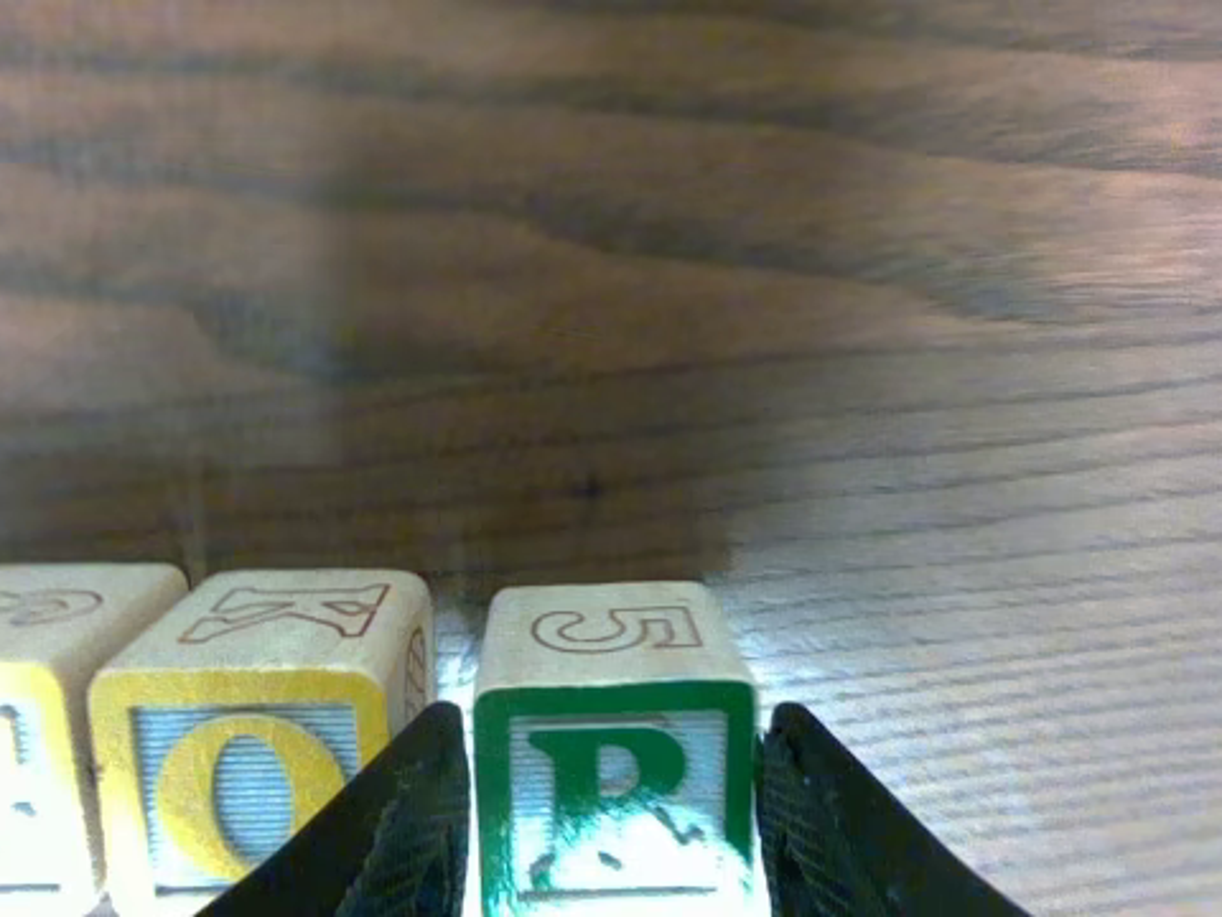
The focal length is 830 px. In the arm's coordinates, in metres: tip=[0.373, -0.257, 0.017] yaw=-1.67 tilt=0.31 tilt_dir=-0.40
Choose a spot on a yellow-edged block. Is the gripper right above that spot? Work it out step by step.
Yellow-edged block: at (263, 689)
Going straight down, the gripper lands at: (598, 752)
Error right in the picture ≈ -0.034 m
Error up in the picture ≈ 0.013 m
Picture right, in the arm's axes = (cos(yaw), sin(yaw)) = (cos(-1.67), sin(-1.67)) = (-0.099, -0.995)
Picture up, in the arm's axes = (-sin(yaw), cos(yaw)) = (0.995, -0.099)
Move = error right × picture right + error up × picture up = -0.034 × (-0.099, -0.995) + 0.013 × (0.995, -0.099) = (0.016, 0.033) m
New position = tip + move = (0.373, -0.257) + (0.016, 0.033) = (0.389, -0.224) m
Distance to move = √(0.016² + 0.033²) = 0.037 m
Lined up (within 0.02 m)? 0.037 ≥ 0.02, so no
